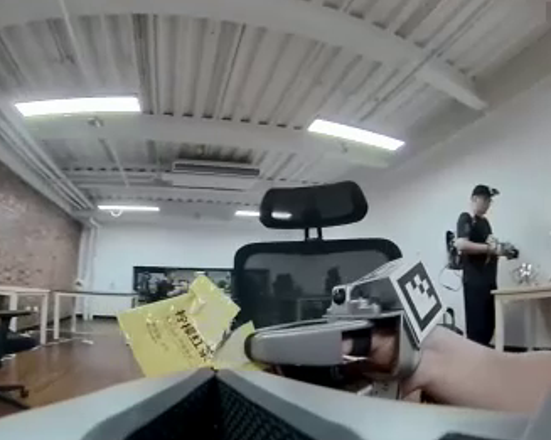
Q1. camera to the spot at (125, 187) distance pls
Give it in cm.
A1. ~414.1 centimeters.

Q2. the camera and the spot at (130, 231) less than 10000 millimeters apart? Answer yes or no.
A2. Yes.

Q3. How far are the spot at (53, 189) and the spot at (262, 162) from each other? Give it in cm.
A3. ~369.5 centimeters.

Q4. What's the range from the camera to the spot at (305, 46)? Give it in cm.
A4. ~226.5 centimeters.

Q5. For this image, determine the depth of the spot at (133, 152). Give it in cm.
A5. ~356.8 centimeters.

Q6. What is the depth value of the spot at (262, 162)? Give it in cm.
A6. ~443.7 centimeters.

